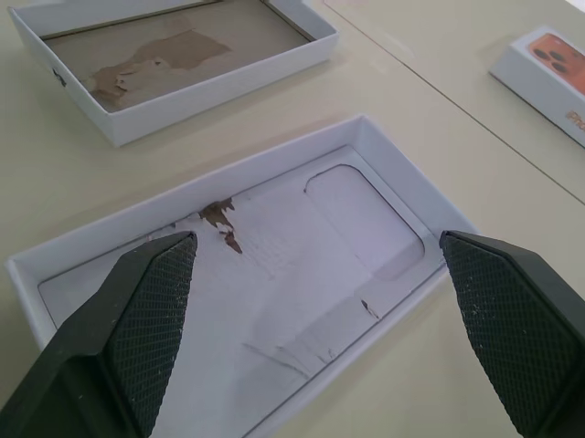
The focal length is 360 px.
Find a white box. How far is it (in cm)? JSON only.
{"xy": [338, 221], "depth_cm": 20.7}
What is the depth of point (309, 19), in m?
0.293
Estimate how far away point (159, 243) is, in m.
0.085
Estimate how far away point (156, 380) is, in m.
0.071
